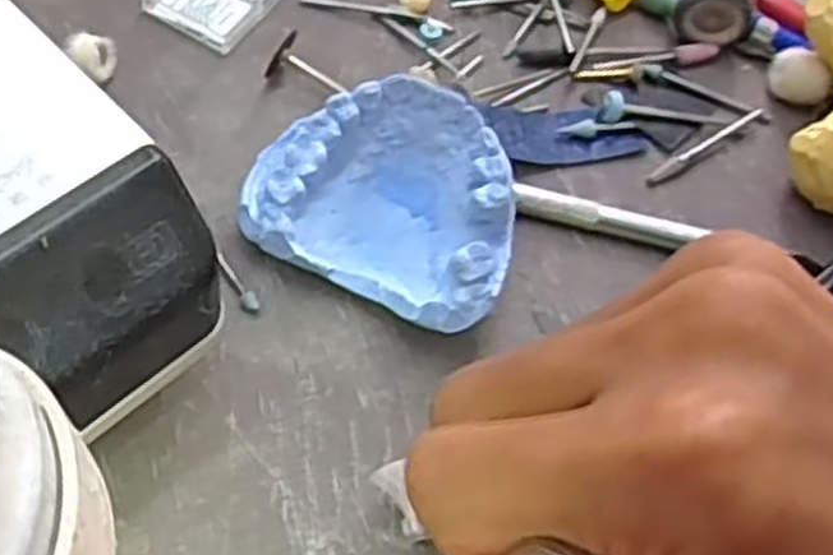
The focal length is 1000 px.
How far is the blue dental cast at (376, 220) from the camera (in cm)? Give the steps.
Opposite edges: (256, 156), (506, 276)
Physical size: about 7.4 cm
Apparent size = sqrt((506 - 256)^2 + (276 - 156)^2) = 277 px
Distance from the camera = focal length * physical size / apparent size = 1000 * 7.4 / 277 = 26.7 cm
